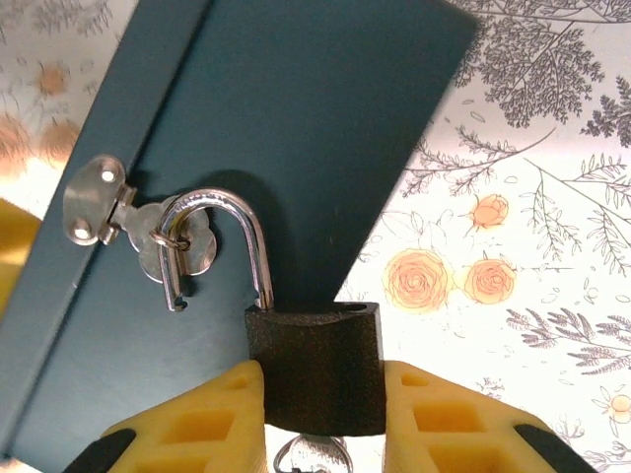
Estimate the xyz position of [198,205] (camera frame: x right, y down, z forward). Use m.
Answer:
(-0.027, -0.007, 0.088)

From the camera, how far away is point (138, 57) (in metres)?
0.088

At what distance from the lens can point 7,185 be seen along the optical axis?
230mm

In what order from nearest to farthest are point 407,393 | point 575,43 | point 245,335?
point 407,393
point 245,335
point 575,43

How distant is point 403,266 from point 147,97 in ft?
0.540

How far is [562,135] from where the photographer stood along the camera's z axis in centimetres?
20.6

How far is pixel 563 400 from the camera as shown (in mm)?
221

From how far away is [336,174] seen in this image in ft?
0.301

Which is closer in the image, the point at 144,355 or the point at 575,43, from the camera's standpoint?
the point at 144,355

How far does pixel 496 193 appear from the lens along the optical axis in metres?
0.211

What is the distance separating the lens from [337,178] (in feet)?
0.301

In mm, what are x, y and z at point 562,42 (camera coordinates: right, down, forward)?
(129, -102, 201)

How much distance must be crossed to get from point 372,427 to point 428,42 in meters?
0.087

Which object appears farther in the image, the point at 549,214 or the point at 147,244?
the point at 549,214

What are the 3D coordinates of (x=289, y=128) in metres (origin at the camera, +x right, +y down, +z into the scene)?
(-0.007, -0.025, 0.090)

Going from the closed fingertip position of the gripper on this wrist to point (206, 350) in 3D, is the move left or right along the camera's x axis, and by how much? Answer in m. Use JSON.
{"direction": "left", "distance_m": 0.030}

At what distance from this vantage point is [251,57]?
0.088 metres

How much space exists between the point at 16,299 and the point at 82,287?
0.72 inches

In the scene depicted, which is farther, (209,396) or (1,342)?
(1,342)

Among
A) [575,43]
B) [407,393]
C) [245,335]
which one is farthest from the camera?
[575,43]

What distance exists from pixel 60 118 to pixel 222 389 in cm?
22.1

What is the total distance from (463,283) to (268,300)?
0.523ft

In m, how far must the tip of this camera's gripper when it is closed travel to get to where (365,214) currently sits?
0.042

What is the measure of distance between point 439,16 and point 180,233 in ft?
0.259

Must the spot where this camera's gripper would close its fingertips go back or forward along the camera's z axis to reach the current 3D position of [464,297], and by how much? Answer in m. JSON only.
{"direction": "forward", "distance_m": 0.125}

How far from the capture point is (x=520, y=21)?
201 mm

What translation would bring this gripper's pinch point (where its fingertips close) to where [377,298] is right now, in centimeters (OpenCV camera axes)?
(3.3, 0.0, 12.9)
